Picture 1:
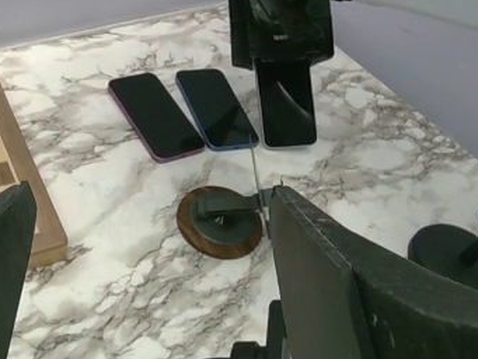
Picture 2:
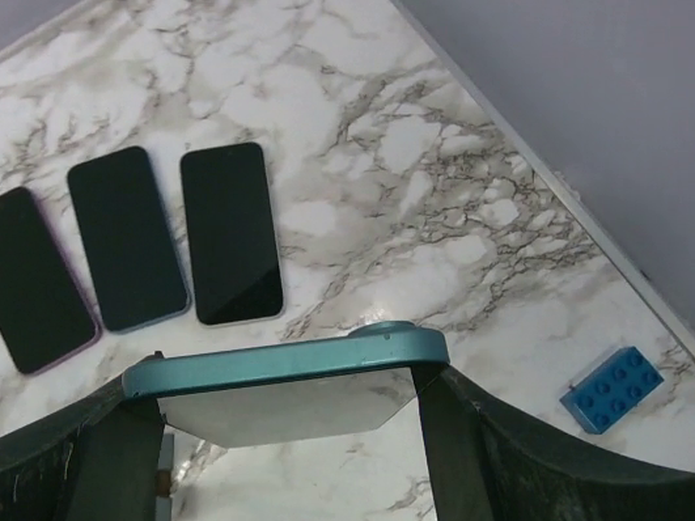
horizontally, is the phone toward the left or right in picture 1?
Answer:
left
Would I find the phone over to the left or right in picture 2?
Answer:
left
